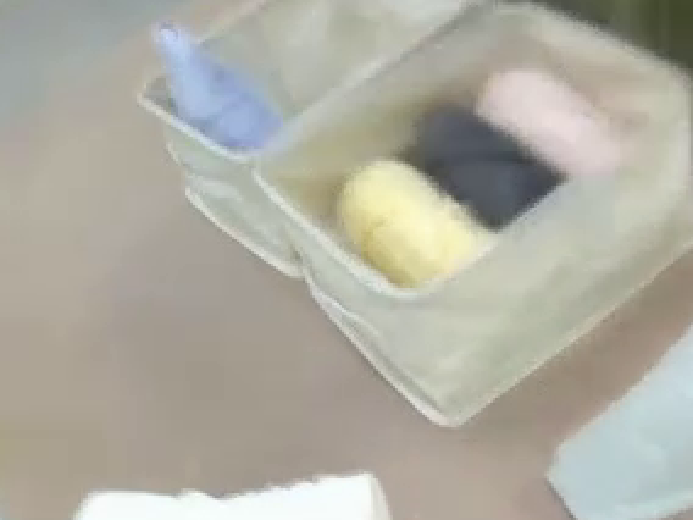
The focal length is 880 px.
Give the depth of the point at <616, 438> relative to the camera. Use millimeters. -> 524 millimeters.
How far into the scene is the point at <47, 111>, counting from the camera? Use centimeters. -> 117.6 centimeters.
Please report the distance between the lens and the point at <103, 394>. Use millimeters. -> 765 millimeters.
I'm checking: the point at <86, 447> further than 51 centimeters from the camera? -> Yes.
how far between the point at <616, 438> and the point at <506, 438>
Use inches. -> 4.3 inches.
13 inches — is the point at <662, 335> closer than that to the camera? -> No.
